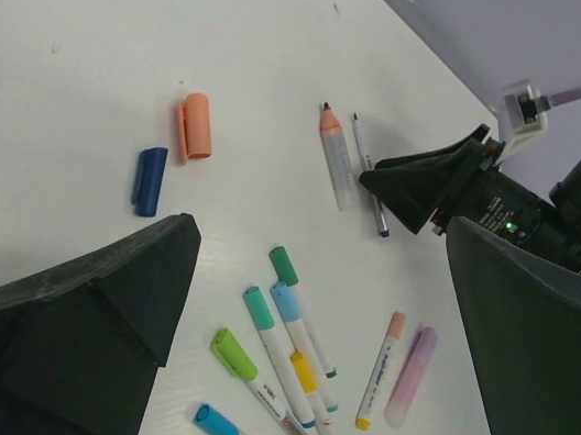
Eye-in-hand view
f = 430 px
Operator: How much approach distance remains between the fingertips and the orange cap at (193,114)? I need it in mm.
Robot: About 116 millimetres.
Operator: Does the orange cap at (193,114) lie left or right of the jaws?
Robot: Left.
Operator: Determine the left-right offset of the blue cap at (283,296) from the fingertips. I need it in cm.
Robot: Left 3.4 centimetres.
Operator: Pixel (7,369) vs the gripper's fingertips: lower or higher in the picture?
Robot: Lower.
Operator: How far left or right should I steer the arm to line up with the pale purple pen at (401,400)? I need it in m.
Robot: Right 0.073 metres.
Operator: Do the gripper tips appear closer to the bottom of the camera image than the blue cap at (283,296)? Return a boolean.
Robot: False.
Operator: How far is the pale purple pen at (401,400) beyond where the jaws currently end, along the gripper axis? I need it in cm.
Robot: About 1.6 centimetres.
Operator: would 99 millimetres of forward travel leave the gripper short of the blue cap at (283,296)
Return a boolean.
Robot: False
